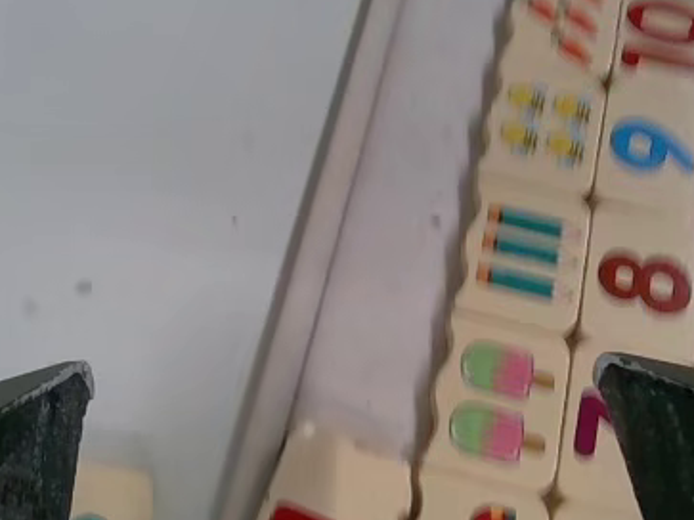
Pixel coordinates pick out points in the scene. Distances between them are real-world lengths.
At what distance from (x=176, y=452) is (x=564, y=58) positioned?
14.1 cm

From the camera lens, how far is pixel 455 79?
20.4 centimetres

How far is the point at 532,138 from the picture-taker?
0.19 m

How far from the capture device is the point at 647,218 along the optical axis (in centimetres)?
18.7

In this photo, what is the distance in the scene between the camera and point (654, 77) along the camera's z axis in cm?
20.6

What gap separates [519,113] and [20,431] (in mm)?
155

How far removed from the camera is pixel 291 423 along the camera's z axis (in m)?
0.16

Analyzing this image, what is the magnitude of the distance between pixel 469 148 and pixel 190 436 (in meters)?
0.10

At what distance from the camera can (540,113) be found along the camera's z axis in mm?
197

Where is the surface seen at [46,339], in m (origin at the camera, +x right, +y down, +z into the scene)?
(-0.068, 0.018, 0.165)

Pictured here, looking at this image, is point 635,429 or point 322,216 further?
point 322,216

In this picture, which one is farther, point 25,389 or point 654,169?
point 654,169

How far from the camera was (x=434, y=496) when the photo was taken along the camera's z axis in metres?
0.15

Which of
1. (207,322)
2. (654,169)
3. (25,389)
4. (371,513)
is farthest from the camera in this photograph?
(654,169)

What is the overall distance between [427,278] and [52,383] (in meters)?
0.11

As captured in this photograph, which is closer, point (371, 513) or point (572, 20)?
point (371, 513)

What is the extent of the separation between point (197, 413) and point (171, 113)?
0.08 metres

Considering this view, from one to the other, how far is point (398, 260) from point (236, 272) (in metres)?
0.04

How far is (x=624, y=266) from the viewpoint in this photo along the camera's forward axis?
0.593 ft

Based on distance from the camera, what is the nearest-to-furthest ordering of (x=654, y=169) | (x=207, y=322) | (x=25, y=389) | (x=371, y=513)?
(x=25, y=389) < (x=371, y=513) < (x=207, y=322) < (x=654, y=169)

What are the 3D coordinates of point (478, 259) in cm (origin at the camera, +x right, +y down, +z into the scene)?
(3.0, 0.0, 17.8)

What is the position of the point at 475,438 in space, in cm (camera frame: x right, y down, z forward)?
(2.7, 3.8, 16.0)

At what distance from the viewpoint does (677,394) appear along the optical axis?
0.09m
